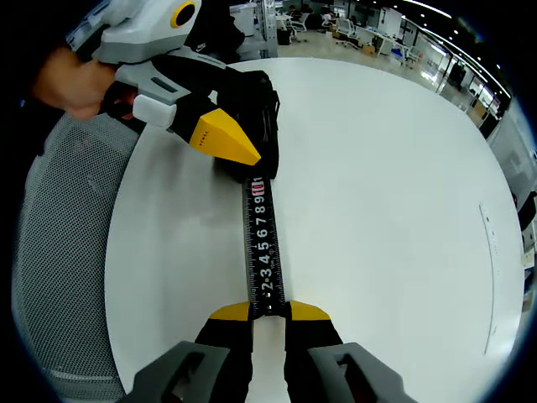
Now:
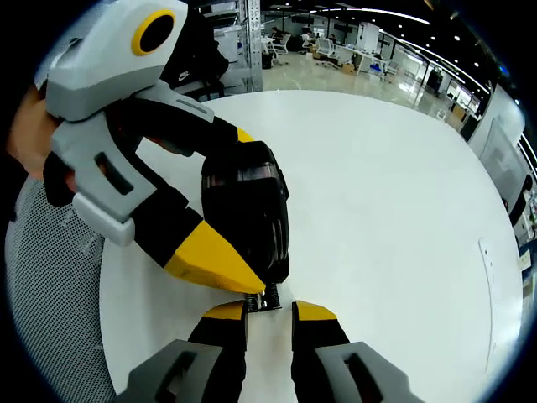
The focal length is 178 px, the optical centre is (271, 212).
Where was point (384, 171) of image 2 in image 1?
[378, 119]
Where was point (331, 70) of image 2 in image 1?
[351, 50]
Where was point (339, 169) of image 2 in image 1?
[335, 112]
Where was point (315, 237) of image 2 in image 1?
[308, 156]
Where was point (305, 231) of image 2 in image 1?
[300, 151]
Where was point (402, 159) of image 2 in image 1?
[398, 115]
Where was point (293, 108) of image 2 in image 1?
[300, 70]
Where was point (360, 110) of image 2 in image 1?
[364, 76]
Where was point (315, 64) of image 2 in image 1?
[334, 43]
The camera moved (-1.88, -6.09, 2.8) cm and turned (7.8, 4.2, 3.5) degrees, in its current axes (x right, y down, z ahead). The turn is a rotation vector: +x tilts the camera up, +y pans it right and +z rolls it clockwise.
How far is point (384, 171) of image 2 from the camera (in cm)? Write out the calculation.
In image 1: (378, 119)
Lens distortion: too large to triangulate
Depth ~ 20.1 cm
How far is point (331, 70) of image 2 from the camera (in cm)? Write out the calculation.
In image 1: (351, 50)
Lens distortion: too large to triangulate
Depth ~ 244.0 cm
